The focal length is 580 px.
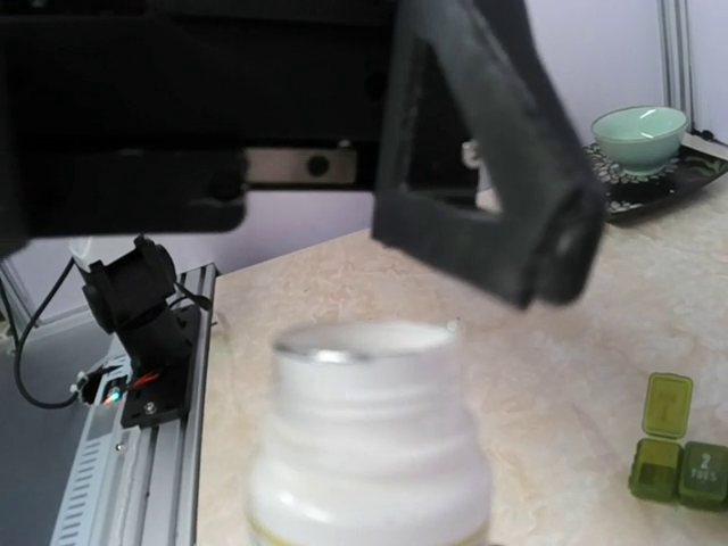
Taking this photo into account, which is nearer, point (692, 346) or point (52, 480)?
point (692, 346)

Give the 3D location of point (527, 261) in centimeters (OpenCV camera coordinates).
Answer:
(2.1, -0.2, 7.0)

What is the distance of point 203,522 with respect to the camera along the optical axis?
0.408m

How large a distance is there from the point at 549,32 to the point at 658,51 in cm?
19.2

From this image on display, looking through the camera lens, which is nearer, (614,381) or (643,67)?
(614,381)

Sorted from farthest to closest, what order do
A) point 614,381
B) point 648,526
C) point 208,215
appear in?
point 614,381
point 648,526
point 208,215

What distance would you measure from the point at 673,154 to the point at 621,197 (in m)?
0.094

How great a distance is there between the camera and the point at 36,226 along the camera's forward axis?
4.58 inches

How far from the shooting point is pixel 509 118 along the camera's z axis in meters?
0.072

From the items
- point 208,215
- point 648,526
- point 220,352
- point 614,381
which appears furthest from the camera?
point 220,352

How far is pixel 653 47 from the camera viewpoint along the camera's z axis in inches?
30.62

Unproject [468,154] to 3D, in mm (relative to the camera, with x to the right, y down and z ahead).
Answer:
(23, -25, 117)

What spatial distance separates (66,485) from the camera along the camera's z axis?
18.67 inches

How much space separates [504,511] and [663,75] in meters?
0.741

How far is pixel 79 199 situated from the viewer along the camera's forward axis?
0.116 m

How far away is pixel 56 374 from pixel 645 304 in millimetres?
650

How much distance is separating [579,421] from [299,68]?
359mm

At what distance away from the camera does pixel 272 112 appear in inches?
4.90

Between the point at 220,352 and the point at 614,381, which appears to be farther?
the point at 220,352

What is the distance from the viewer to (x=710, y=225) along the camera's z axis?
0.556m

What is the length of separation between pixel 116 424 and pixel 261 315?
0.653 feet

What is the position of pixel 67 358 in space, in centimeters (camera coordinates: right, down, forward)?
(-36.3, 10.7, 67.5)

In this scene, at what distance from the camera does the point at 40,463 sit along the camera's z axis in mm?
508
